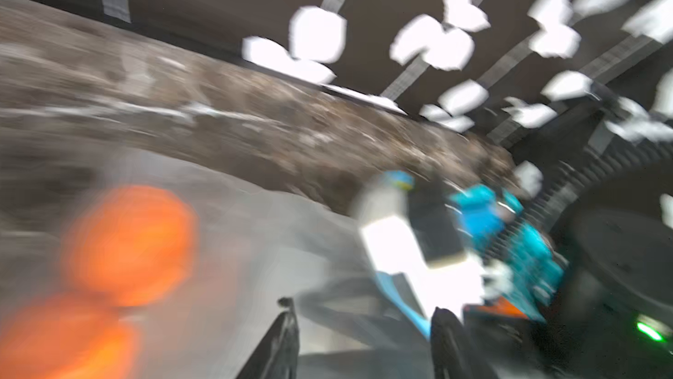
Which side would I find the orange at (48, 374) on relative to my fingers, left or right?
left
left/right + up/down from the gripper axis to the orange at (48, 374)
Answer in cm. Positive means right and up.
-20.0, -12.3
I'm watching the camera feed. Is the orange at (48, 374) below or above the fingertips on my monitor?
below
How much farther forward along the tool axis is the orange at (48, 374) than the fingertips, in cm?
5.2
